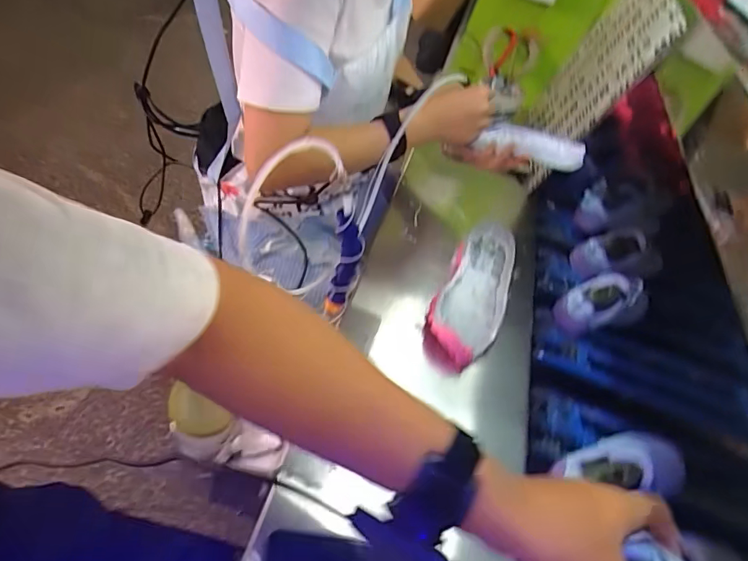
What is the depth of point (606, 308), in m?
0.666
